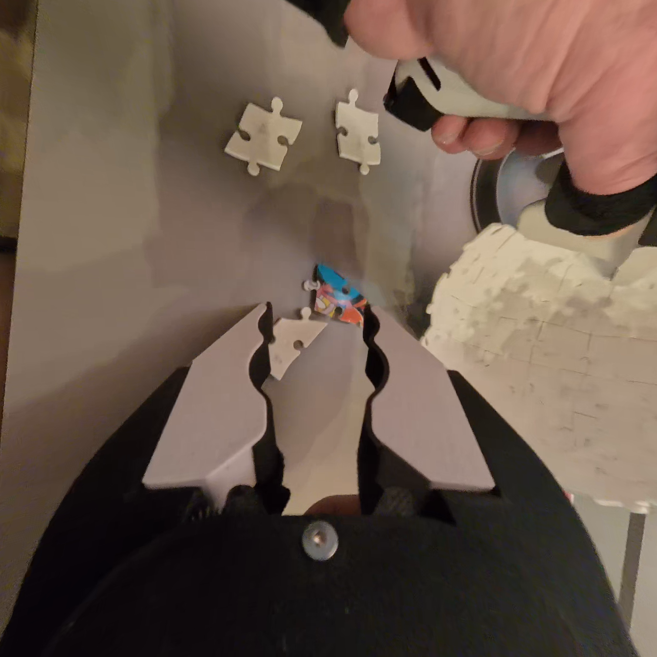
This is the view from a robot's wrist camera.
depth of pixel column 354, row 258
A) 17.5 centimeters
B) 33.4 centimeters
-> A
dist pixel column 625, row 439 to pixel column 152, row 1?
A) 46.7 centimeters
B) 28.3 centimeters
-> B
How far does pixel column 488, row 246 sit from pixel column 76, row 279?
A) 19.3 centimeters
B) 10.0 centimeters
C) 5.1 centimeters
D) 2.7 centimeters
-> A
